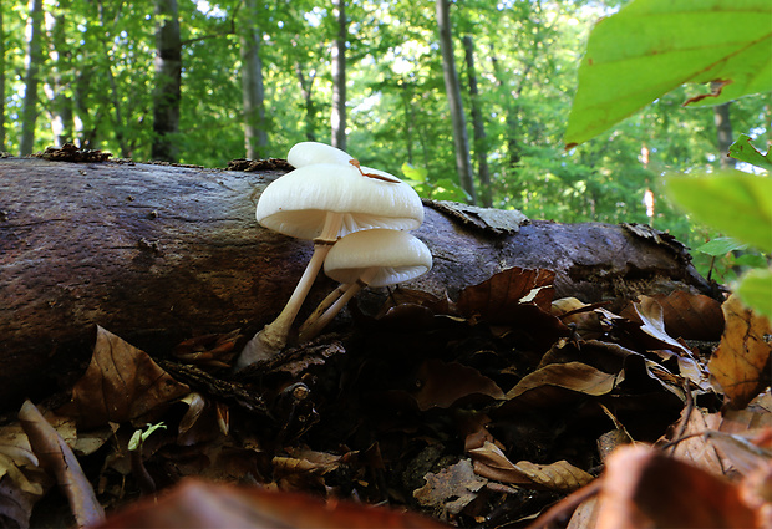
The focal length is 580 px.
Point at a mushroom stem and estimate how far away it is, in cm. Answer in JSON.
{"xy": [295, 301], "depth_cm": 22.8}
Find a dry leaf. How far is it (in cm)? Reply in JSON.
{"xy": [120, 385], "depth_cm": 18.6}
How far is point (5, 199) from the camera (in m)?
0.208
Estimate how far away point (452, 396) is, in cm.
21.0
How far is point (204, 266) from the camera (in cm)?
22.6
